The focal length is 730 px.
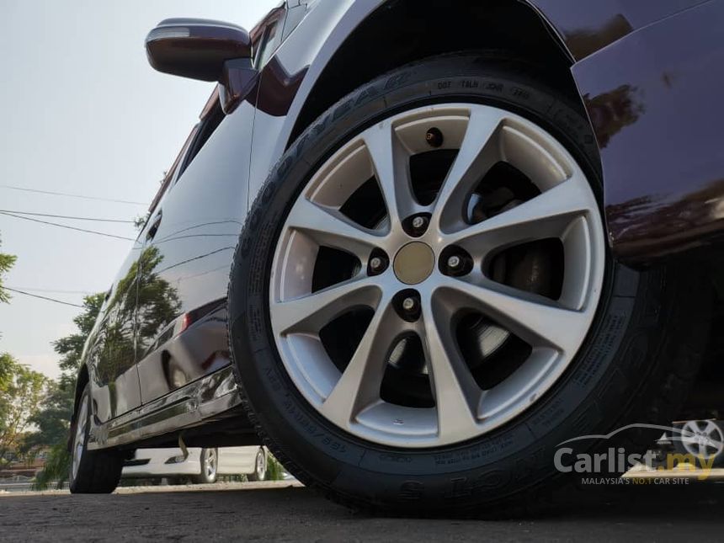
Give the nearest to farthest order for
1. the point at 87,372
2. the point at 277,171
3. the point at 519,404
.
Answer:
the point at 519,404 → the point at 277,171 → the point at 87,372

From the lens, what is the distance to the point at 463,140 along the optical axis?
1.61m

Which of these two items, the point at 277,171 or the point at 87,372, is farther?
the point at 87,372

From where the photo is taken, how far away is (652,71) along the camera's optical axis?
119 centimetres

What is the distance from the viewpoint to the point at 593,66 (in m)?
1.28

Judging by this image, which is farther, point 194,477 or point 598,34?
point 194,477

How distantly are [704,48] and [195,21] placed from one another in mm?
1779

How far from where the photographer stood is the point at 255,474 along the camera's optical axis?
1302 centimetres

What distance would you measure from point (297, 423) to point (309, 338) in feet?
0.74

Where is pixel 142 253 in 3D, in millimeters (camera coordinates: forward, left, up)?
(3291, 995, 80)

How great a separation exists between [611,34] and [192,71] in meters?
1.64

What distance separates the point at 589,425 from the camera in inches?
50.4

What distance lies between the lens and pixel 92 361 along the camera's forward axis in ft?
13.6

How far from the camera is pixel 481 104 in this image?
1573 mm

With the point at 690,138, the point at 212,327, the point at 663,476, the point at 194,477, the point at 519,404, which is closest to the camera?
the point at 690,138

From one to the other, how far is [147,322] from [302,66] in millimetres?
1338

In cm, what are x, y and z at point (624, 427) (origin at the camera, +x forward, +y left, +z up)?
(128, -46, -27)

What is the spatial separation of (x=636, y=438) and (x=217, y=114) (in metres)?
2.35

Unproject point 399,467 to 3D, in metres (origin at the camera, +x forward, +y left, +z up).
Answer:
(1.44, -0.07, -0.39)

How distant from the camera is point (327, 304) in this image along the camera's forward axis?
1699mm

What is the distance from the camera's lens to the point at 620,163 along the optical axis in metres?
1.22

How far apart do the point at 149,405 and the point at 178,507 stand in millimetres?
766

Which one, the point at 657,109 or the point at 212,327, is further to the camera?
the point at 212,327
